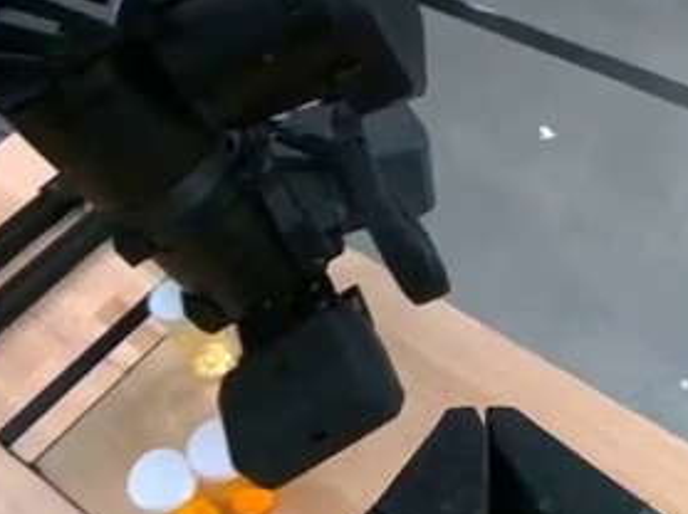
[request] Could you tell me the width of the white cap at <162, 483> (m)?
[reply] 0.026
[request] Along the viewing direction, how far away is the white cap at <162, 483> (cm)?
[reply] 32.5
